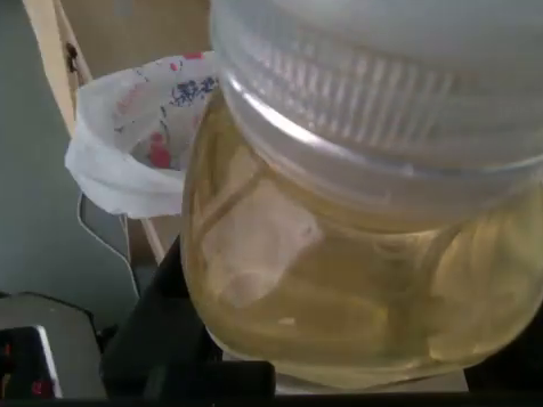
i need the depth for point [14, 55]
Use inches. Its depth is about 63 inches.
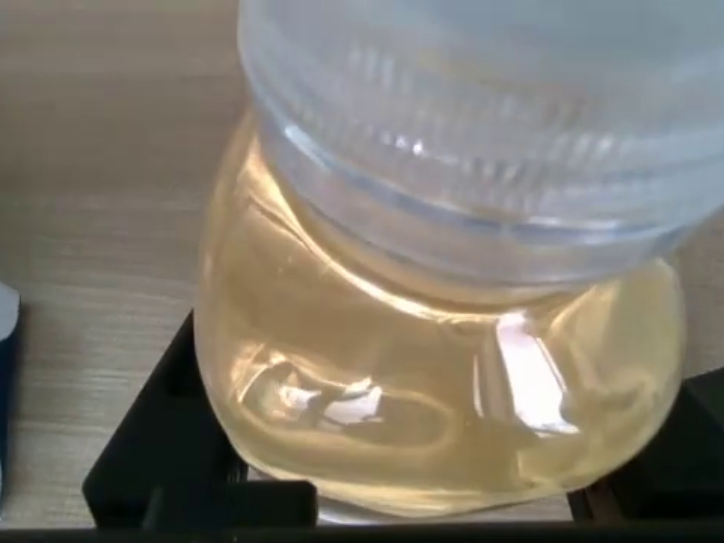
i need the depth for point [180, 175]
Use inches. Its depth is about 12 inches.
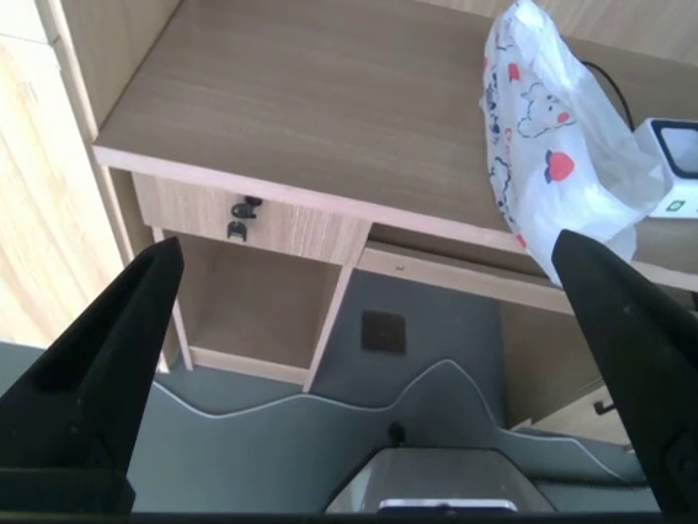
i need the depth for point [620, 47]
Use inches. Its depth is about 33 inches.
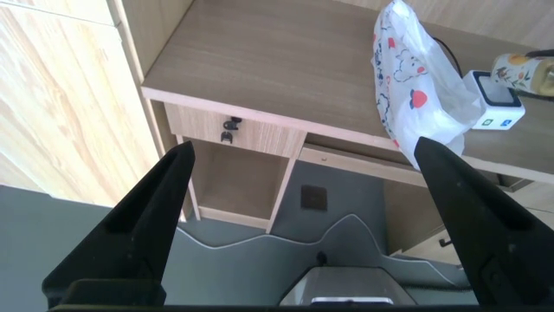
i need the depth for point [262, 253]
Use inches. Its depth is about 42 inches.
